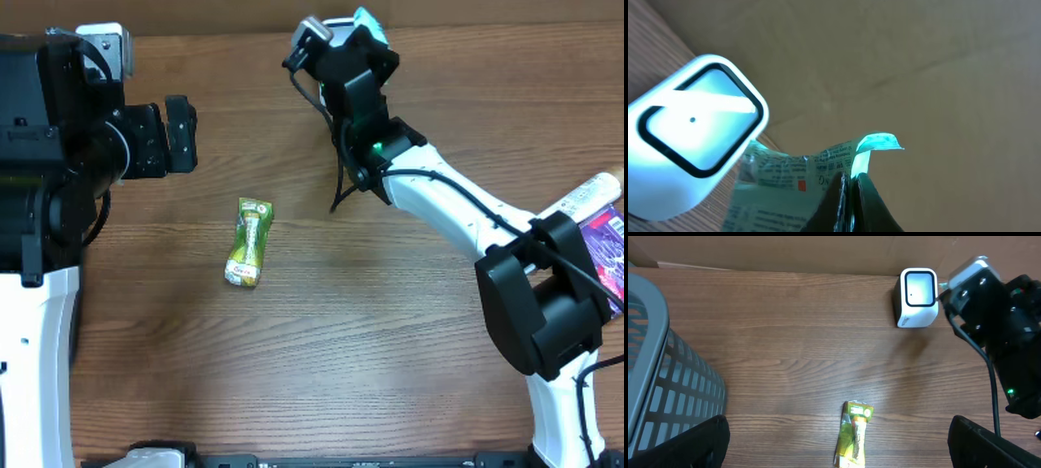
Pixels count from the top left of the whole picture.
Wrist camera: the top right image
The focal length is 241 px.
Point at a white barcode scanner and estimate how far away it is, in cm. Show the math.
Pixel: (690, 136)
Edges: (646, 92), (714, 187)
Size in the image = √((714 − 646)² + (187 − 92)²) = 117 px
Actual size ≈ 9.3 cm
Depth = focal length × actual size / size in the image = 241 × 9.3 / 117 = 19.2 cm
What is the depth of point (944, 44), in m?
0.266
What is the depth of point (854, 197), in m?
0.080
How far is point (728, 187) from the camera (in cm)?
27.2
